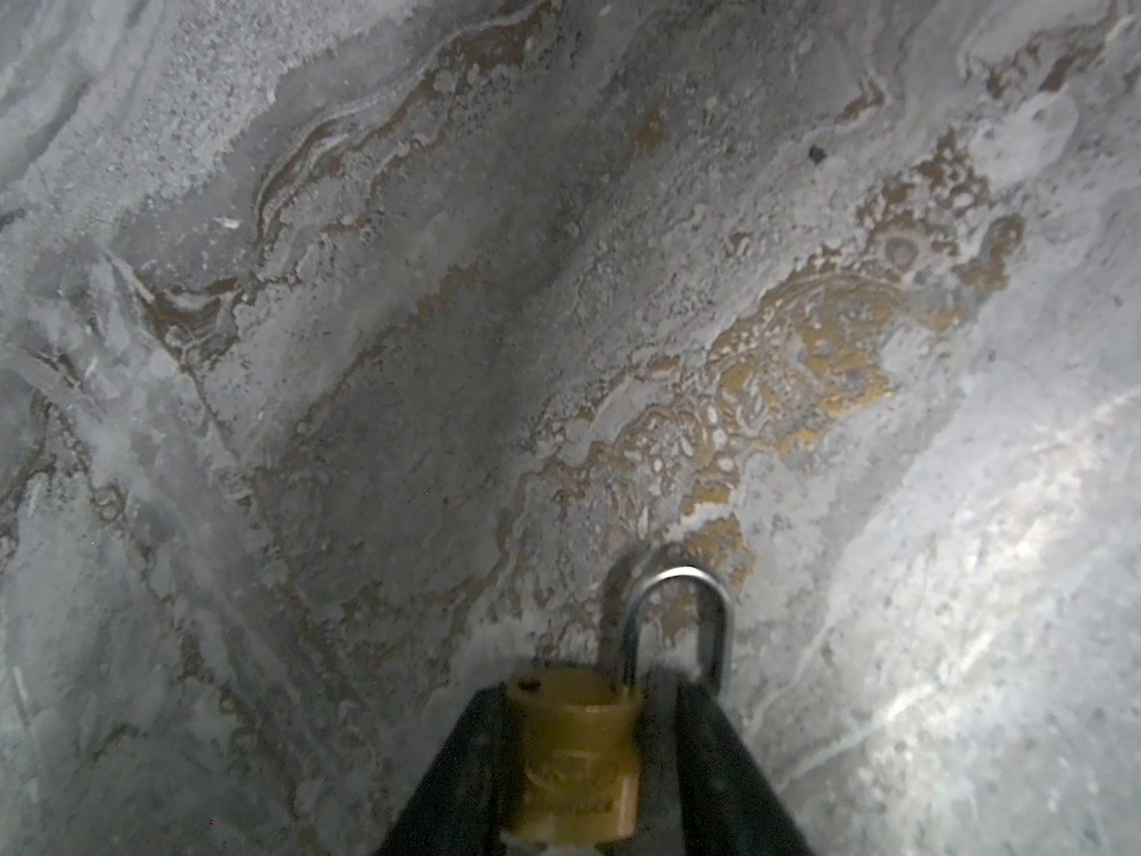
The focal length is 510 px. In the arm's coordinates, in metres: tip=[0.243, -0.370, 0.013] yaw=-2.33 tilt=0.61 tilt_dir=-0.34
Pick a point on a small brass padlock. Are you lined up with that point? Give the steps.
Small brass padlock: pixel (577, 766)
Where the gripper would land if it went straight down: (591, 728)
Error right in the picture ≈ -0.001 m
Error up in the picture ≈ -0.004 m
Picture right, in the arm's axes = (cos(yaw), sin(yaw)) = (cos(-2.33), sin(-2.33)) = (-0.688, -0.725)
Picture up, in the arm's axes = (-sin(yaw), cos(yaw)) = (0.725, -0.688)
Move = error right × picture right + error up × picture up = -0.001 × (-0.688, -0.725) + (-0.004) × (0.725, -0.688) = (-0.002, 0.003) m
Goal = tip + move = (0.243, -0.370) + (-0.002, 0.003) = (0.241, -0.367) m
Length of the move = √((-0.002)² + 0.003²) = 0.004 m
Lined up (within 0.02 m)? 0.004 < 0.02, so yes
